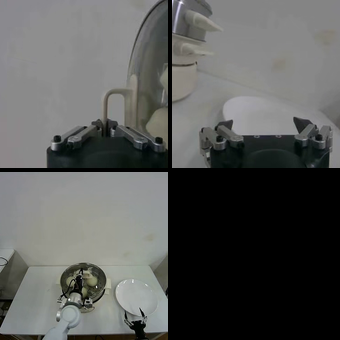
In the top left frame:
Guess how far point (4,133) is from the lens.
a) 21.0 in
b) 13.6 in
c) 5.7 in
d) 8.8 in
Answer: a)
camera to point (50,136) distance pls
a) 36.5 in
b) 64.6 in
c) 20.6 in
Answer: c)
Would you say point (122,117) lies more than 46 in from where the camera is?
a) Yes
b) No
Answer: b)
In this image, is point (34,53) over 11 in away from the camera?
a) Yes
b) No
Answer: a)
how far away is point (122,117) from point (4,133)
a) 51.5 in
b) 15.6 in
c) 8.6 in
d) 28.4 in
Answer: b)
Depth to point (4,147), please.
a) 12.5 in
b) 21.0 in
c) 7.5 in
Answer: b)
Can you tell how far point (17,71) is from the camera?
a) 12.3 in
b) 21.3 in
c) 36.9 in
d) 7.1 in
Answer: b)
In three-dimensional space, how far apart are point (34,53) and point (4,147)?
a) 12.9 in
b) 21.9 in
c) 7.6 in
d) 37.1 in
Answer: a)
